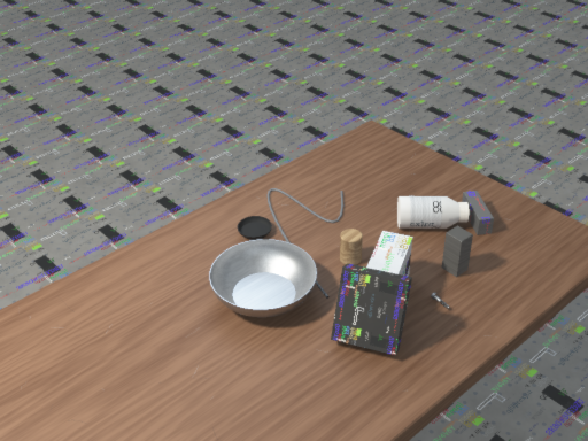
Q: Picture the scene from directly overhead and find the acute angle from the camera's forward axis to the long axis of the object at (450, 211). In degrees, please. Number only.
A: 88
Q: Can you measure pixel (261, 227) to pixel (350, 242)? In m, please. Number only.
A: 0.162
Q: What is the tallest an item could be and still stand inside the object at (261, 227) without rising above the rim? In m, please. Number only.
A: 0.008
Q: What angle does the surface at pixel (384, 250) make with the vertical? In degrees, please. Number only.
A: 90
